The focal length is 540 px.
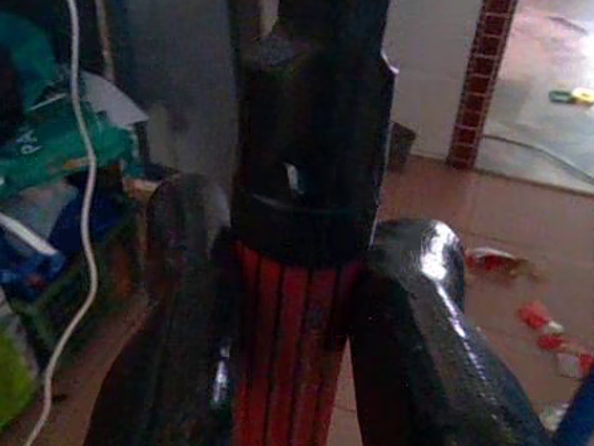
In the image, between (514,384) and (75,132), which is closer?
(514,384)

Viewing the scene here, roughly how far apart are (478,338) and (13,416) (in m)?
0.976

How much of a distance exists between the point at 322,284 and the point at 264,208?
1.5cm

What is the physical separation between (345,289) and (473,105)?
1.455m

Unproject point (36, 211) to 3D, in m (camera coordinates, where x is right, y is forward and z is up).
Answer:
(-0.394, 0.791, 0.018)

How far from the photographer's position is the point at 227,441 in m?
0.059

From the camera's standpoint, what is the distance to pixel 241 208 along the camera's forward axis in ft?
0.261

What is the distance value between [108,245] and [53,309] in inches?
5.97

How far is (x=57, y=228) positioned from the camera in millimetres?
832

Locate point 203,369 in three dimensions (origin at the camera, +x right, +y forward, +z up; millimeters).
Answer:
(-11, 63, -17)

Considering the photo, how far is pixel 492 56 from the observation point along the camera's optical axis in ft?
4.422

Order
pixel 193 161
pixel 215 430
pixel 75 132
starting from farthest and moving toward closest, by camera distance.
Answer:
pixel 193 161, pixel 75 132, pixel 215 430

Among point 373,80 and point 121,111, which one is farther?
point 121,111

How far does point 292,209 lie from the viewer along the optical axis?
75mm

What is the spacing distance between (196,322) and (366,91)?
0.120 ft

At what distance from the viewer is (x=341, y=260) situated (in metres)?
0.080

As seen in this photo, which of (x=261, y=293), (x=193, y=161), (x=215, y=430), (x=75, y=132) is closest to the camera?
(x=215, y=430)

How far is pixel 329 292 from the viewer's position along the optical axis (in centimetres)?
8.3

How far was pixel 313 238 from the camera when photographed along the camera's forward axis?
0.252 feet

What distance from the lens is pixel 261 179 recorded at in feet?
0.246

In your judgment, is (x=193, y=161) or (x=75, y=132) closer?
(x=75, y=132)

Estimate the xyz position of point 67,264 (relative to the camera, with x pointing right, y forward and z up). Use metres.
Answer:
(-0.370, 0.844, -0.067)

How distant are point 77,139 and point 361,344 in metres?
0.734
